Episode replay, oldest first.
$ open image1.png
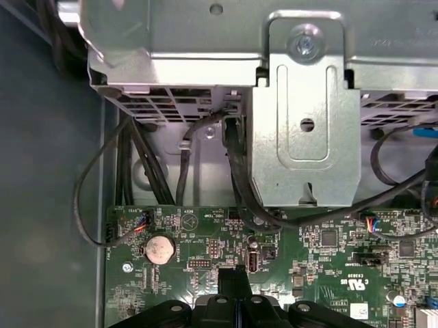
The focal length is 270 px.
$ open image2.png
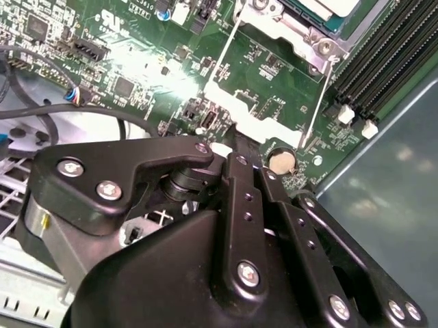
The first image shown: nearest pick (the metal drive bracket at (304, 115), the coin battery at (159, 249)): The metal drive bracket
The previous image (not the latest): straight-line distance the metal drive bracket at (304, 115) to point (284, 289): 5.4 inches
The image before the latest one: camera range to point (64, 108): 5.7 inches
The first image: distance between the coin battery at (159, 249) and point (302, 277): 4.2 inches
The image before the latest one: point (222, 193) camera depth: 8.4 inches
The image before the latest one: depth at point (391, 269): 7.8 inches
